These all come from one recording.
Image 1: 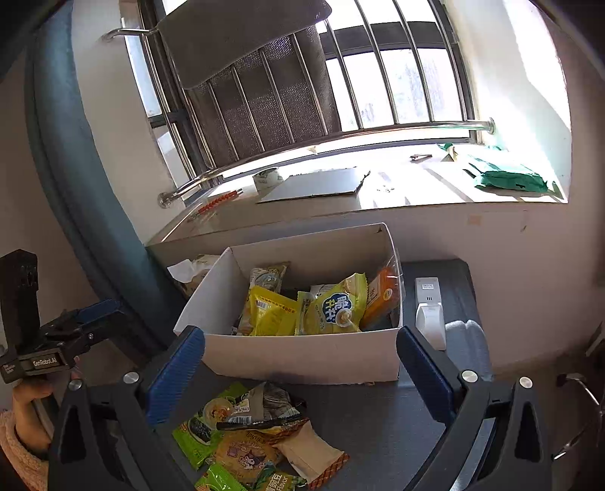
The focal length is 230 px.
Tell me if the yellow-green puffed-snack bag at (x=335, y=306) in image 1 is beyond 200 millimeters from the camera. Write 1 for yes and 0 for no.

1

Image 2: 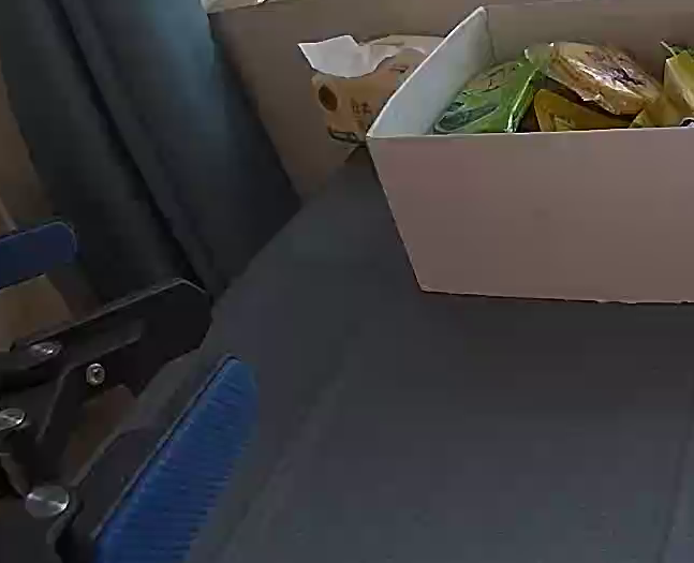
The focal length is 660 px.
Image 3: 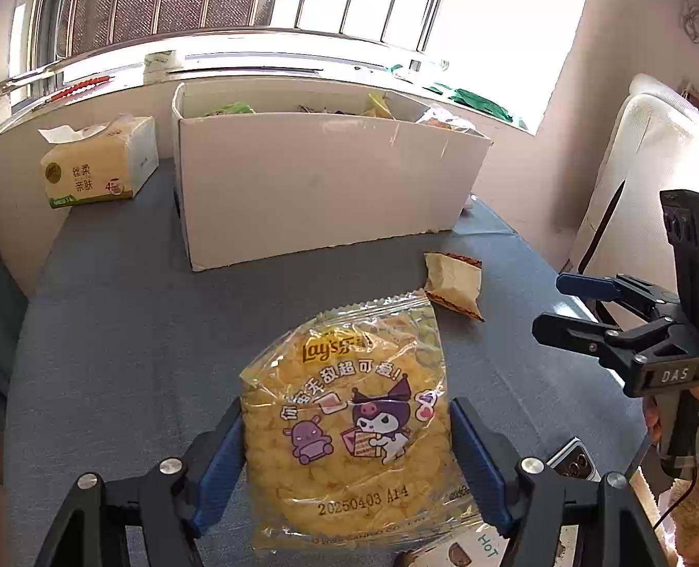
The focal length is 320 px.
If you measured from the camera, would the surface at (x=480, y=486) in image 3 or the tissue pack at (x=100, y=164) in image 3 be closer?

the surface at (x=480, y=486) in image 3

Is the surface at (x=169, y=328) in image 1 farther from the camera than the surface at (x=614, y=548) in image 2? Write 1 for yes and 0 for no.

1

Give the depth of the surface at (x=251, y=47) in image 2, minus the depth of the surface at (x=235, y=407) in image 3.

696 millimeters

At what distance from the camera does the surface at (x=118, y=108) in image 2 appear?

about 773 millimeters

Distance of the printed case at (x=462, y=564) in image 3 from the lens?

about 102 millimeters

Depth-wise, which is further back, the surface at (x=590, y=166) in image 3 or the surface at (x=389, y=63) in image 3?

the surface at (x=389, y=63) in image 3

